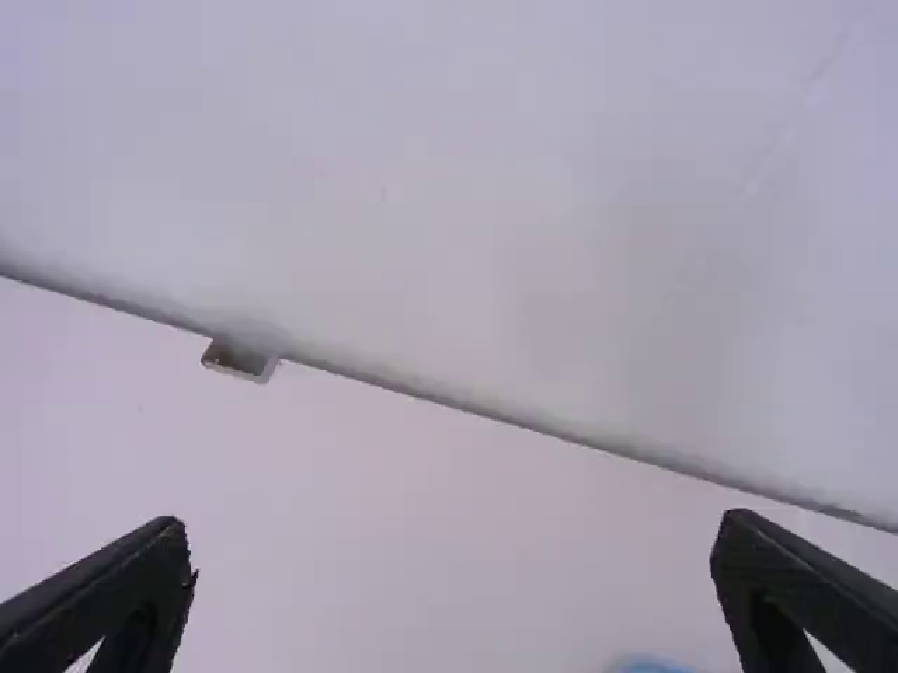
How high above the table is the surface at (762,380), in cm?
About 12.3 cm

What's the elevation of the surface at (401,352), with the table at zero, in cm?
About 3.4 cm

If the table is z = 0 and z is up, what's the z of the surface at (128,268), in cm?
About 3.8 cm

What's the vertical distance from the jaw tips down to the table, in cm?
About 33.8 cm

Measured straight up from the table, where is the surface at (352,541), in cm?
About 0.0 cm

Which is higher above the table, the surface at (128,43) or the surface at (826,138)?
The surface at (826,138)

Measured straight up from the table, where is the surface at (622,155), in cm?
About 26.4 cm

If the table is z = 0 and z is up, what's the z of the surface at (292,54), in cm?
About 27.1 cm

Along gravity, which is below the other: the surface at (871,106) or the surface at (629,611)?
The surface at (629,611)

